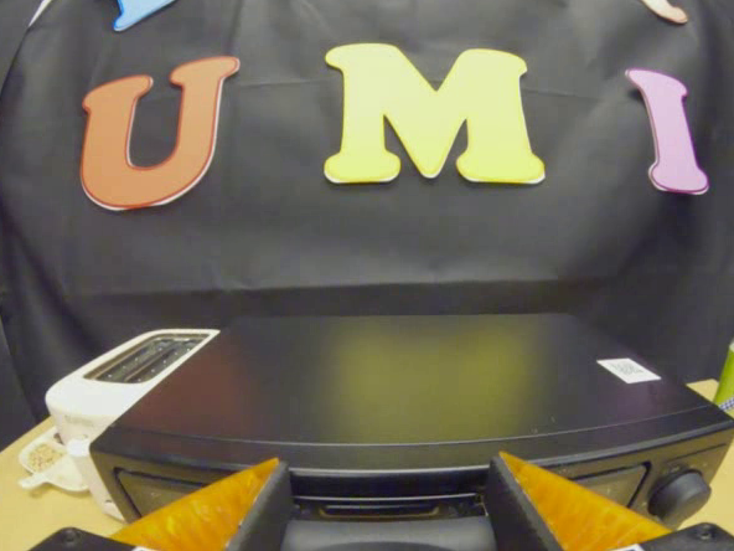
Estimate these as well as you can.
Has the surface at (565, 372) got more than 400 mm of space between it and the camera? no
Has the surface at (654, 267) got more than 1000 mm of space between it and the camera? no
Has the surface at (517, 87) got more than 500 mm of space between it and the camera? yes
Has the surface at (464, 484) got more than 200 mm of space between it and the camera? no
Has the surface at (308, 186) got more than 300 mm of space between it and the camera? yes
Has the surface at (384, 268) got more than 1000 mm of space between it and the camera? no
